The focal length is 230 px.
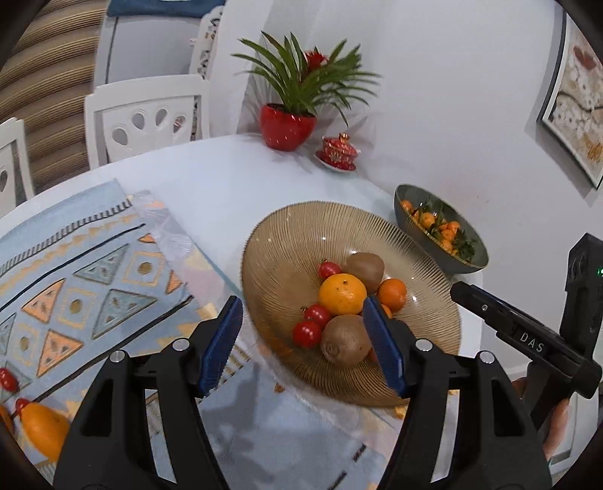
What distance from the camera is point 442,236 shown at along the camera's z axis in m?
0.440

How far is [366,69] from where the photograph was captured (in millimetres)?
495

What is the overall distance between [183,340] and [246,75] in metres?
0.671

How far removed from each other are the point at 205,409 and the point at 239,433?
0.117 feet

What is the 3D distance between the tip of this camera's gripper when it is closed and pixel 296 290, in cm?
15.1

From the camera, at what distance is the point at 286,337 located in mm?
228

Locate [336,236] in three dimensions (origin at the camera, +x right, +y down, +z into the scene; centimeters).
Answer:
(5.0, -0.8, 33.3)

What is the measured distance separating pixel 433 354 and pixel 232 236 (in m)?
0.297

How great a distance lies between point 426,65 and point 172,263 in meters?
0.679

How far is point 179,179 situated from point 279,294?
0.294 metres

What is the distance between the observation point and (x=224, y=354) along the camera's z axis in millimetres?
84

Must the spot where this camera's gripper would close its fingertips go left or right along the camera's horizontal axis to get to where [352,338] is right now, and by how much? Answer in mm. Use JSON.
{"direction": "right", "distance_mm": 49}

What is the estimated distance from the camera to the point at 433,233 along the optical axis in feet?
1.408

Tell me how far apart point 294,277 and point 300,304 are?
36 mm

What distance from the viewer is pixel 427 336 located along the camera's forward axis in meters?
0.248

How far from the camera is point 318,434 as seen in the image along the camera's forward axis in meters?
0.156

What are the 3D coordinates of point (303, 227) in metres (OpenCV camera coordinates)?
(0.003, -0.019, 0.305)

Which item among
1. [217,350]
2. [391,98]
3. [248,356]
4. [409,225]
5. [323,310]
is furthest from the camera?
[391,98]

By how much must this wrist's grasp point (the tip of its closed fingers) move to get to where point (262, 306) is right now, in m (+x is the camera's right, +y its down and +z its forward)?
(-0.038, 0.029, 0.090)

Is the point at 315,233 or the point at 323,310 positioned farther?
the point at 315,233

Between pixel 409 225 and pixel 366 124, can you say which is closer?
pixel 409 225

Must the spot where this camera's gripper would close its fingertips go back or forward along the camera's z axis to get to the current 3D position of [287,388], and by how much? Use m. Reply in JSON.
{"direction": "forward", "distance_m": 0.052}

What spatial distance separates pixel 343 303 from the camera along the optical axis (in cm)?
24.5

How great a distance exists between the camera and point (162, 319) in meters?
0.191

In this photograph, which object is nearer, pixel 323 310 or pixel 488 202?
pixel 323 310

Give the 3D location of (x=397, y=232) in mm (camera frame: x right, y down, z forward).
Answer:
(146, -14, 333)

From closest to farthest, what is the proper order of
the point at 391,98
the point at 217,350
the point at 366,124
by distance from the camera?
1. the point at 217,350
2. the point at 391,98
3. the point at 366,124
